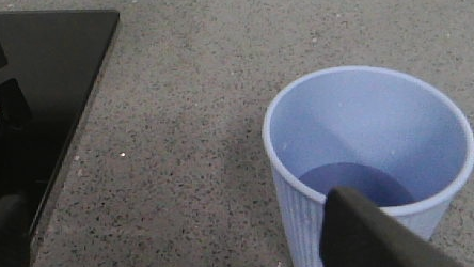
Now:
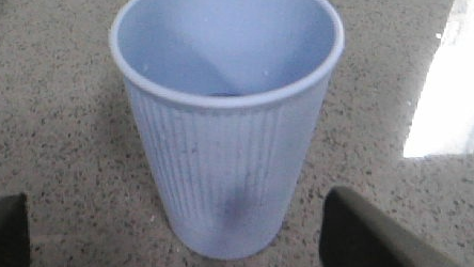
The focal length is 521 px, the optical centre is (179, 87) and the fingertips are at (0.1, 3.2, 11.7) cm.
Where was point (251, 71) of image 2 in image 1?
[379, 150]
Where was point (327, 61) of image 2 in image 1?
[458, 178]
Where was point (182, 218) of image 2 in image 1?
out of view
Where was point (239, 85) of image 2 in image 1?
[365, 160]
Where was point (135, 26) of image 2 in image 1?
[283, 112]
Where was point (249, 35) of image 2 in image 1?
[380, 121]
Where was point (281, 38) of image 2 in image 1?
[410, 130]
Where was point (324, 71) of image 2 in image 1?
[455, 189]
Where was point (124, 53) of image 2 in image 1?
[272, 138]
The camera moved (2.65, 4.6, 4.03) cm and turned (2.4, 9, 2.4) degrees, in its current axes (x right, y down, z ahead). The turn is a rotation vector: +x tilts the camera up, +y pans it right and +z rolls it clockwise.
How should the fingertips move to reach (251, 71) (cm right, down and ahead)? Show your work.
Match in image 1: (379, 150)
Lens distortion: small
Corrected for the turn = (379, 150) rotated by (-2.4, -9, -2.4) degrees = (293, 162)
Disparity in y = 162 - 71 = 91 px
Pixels from centre = 162 - 87 = 75 px
Depth = (focal length · move down - pixels from centre · move ahead) / disparity = (521 · 4.6 - 75 · 4.03) / 91 = (2396.6 - 302.25) / 91 = 2094.35 / 91 = 23.0 cm
Right of the camera = (x - centre x) · depth / focal length = (251 - 179) · 23.0 / 521 = 3.2 cm
Down from the camera = (y - centre y) · depth / focal length = (71 - 87) · 23.0 / 521 = -0.7 cm
From the fingertips = (right, down, depth) - fingertips = (3.2, -0.7, 23.0) - (0.1, 3.2, 11.7) = (3.1, -3.9, 11.3) cm
Would the fingertips close on that exact spot? no
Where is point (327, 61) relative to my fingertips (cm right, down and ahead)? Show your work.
Match in image 1: (458, 178)
Lens distortion: small
Corrected for the turn = (458, 178) rotated by (-2.4, -9, -2.4) degrees = (365, 184)
Disparity in y = 184 - 61 = 123 px
Pixels from centre = 184 - 87 = 97 px
Depth = (focal length · move down - pixels from centre · move ahead) / disparity = (521 · 4.6 - 97 · 4.03) / 123 = (2396.6 - 390.91) / 123 = 2005.69 / 123 = 16.3 cm
Right of the camera = (x - centre x) · depth / focal length = (327 - 179) · 16.3 / 521 = 4.6 cm
Down from the camera = (y - centre y) · depth / focal length = (61 - 87) · 16.3 / 521 = -0.8 cm
From the fingertips = (right, down, depth) - fingertips = (4.6, -0.8, 16.3) - (0.1, 3.2, 11.7) = (4.5, -4.0, 4.6) cm
Would the fingertips close on that exact spot? no
